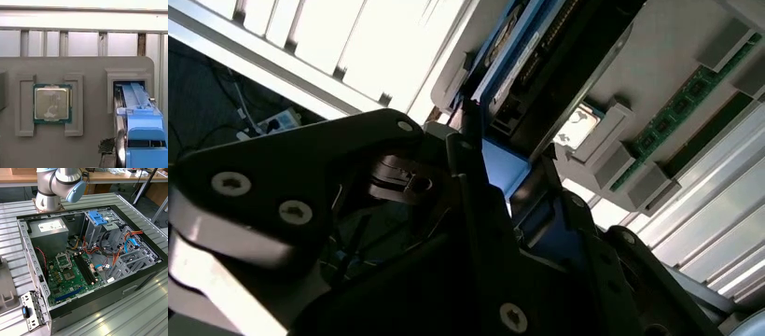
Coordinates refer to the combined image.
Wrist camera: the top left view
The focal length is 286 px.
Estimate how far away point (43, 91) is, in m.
0.270
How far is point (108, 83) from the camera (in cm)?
25.1
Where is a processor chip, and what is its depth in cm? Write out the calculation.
Position in the image: (51, 104)
Edges: (52, 85), (52, 123)
Span in the image = 123 − 85 = 38 px
Real span ≈ 3.6 cm
Depth = focal length × real span ÷ span in the image = 286 × 3.6 ÷ 38 = 27.1 cm
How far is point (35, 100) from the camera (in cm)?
27.0
